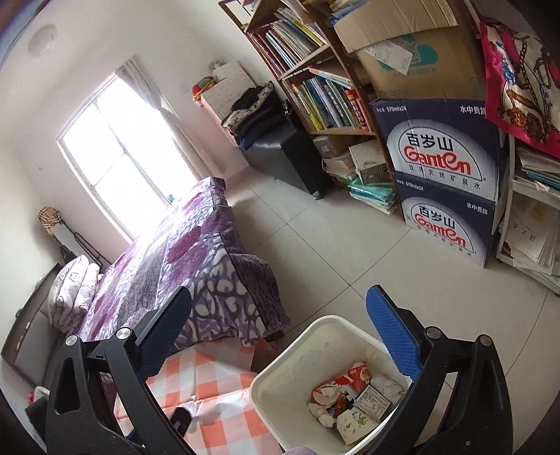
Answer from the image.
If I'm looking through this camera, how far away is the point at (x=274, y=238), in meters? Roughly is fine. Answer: Approximately 1.16 meters.
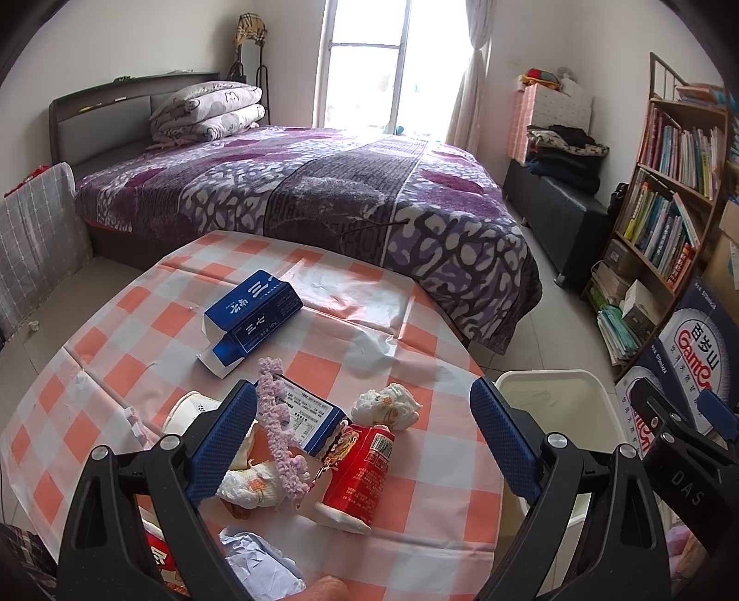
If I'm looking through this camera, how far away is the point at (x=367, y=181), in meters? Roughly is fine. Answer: Approximately 0.60 meters.
